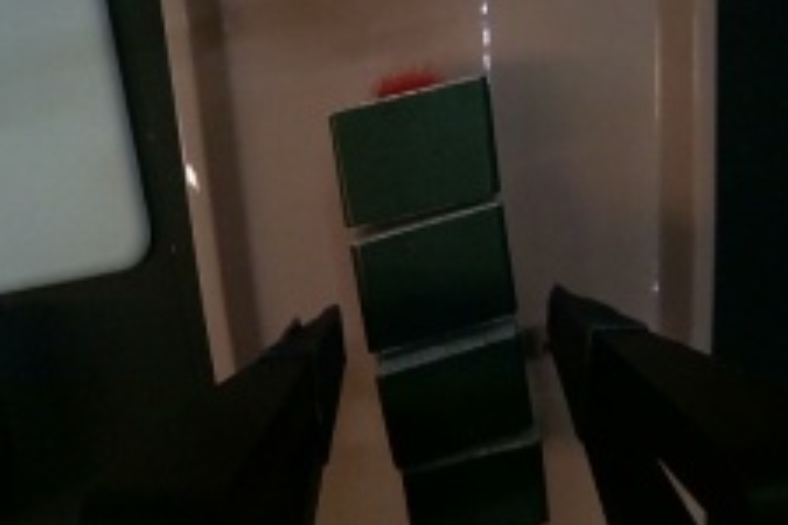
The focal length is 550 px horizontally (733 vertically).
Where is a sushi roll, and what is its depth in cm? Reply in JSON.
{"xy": [436, 288], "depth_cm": 14.5}
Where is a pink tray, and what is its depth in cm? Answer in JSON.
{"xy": [604, 26], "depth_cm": 17.0}
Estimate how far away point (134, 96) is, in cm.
16.3
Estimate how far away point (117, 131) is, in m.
0.164
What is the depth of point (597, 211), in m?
0.179
